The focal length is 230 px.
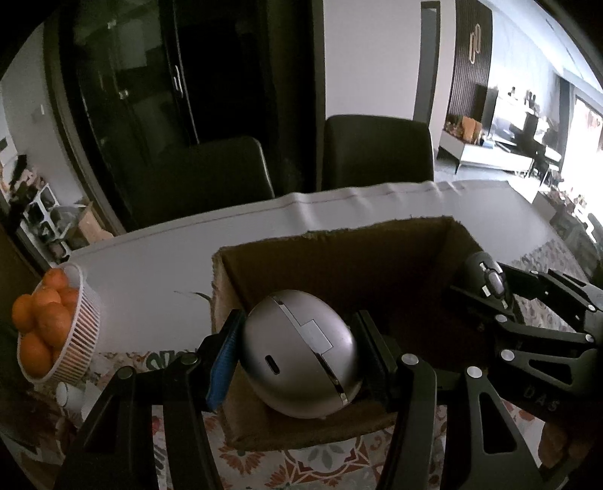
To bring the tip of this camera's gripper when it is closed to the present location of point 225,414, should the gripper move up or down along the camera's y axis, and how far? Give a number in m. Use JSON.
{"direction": "down", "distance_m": 0.050}

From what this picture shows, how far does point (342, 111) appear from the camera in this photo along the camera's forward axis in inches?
42.66

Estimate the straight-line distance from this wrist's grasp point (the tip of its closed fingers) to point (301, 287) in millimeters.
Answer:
91

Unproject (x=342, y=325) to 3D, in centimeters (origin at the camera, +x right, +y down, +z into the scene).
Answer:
(1.9, 3.0, 9.7)

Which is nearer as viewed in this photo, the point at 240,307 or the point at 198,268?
the point at 240,307

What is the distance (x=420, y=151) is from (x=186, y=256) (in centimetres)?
71.7

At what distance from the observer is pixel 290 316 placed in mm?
94

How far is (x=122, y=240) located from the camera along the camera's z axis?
1.391 feet

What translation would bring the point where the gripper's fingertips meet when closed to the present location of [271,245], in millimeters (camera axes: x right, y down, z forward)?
(-21, -43, 47)

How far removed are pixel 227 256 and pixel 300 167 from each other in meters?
1.492

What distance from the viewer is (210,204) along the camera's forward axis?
1.624ft

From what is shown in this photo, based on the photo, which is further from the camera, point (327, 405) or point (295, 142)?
point (295, 142)

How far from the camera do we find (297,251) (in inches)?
7.28

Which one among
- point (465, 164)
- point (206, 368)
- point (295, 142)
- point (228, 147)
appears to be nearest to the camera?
point (206, 368)

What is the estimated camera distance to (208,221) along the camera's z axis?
1.452 ft

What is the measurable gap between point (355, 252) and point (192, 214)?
16.99 inches

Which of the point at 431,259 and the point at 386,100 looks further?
the point at 386,100

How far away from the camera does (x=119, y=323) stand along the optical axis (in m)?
0.290

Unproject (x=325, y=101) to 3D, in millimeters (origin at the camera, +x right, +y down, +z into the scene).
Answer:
(141, -818, 1020)

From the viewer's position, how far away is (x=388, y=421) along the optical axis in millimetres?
95

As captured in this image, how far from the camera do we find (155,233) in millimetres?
429

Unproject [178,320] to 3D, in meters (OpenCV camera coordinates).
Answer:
(-0.177, 0.094, 0.298)

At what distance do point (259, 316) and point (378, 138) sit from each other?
2.227 ft

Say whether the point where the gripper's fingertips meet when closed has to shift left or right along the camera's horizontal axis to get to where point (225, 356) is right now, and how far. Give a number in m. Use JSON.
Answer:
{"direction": "left", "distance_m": 0.029}

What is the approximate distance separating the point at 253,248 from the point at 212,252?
9.29 inches

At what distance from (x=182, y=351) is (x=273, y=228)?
258mm

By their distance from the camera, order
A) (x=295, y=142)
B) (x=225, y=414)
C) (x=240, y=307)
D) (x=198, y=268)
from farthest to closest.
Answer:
(x=295, y=142) > (x=198, y=268) > (x=240, y=307) > (x=225, y=414)
